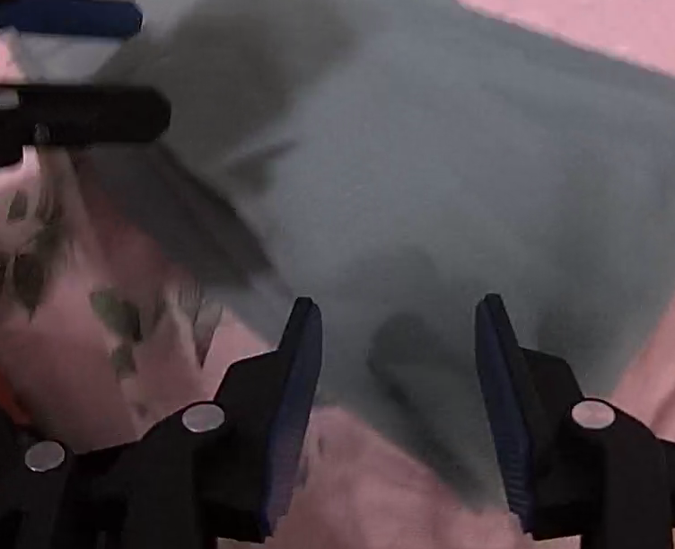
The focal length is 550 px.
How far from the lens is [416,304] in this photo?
16.0cm

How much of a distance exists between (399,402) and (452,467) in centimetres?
2.4

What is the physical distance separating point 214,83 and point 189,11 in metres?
0.06

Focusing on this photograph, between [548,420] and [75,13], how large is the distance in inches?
8.38

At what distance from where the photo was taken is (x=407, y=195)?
171 millimetres

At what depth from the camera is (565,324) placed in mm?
145

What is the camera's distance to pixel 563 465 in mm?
73

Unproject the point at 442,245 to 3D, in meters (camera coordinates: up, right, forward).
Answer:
(0.008, 0.031, 0.163)

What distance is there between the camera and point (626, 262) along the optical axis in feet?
0.47

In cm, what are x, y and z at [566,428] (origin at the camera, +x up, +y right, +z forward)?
(-2.4, 3.4, 7.7)

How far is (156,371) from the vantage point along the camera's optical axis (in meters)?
0.18

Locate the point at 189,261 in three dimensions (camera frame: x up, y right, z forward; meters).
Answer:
(0.004, -0.054, 0.197)

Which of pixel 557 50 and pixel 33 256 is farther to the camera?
pixel 33 256

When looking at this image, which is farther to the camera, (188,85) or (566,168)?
(188,85)

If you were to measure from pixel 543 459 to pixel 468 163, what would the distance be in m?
0.11

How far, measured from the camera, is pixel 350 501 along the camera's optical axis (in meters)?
0.15

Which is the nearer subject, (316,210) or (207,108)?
(316,210)

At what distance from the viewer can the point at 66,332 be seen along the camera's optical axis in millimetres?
204

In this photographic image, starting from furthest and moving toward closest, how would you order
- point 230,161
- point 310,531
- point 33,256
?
point 33,256
point 230,161
point 310,531

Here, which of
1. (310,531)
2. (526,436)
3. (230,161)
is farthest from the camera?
(230,161)

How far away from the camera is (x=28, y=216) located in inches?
9.25

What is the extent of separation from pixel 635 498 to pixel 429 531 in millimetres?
92

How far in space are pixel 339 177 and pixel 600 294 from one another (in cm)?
9.1
